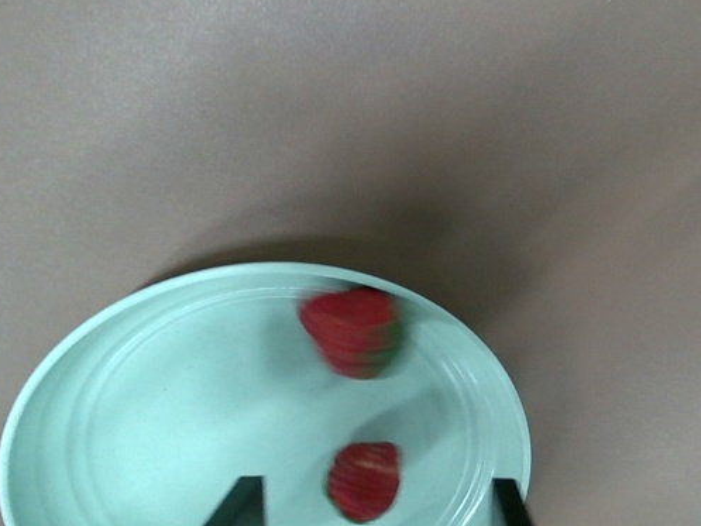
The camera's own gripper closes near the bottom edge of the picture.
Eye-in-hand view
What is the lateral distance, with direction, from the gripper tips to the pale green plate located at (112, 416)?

10.4 cm left

